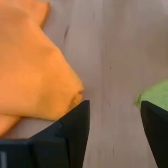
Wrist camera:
With the gripper as reference, the orange towel seen at (7,70) sits to the left.
Along where the gripper points, the separation between its tips and the orange towel seen at (7,70) is 0.059 meters.
